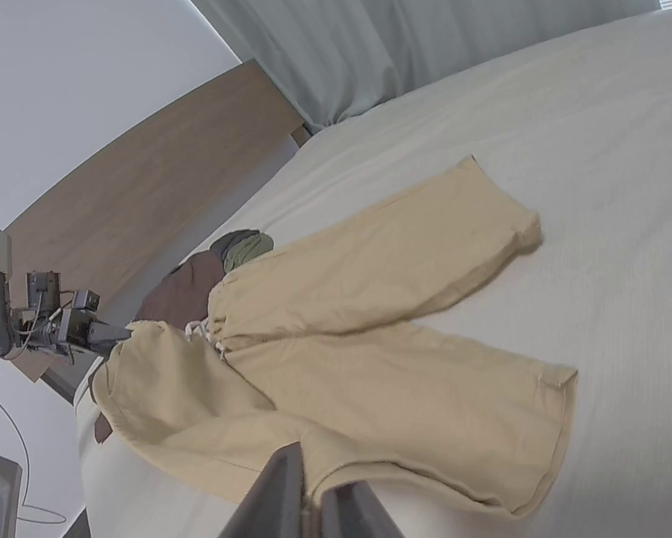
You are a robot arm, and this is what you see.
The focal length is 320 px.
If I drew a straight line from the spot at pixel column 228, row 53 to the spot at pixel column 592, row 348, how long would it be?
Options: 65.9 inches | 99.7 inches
65.9 inches
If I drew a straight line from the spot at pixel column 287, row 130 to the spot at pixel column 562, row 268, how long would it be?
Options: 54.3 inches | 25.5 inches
54.3 inches
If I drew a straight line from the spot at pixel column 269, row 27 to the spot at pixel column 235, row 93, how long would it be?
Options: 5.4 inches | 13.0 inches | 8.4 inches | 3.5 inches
13.0 inches
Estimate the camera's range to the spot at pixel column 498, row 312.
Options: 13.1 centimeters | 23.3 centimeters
23.3 centimeters
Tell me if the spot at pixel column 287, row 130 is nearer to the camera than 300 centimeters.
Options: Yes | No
Yes
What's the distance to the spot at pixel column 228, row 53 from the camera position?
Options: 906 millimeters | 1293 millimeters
1293 millimeters
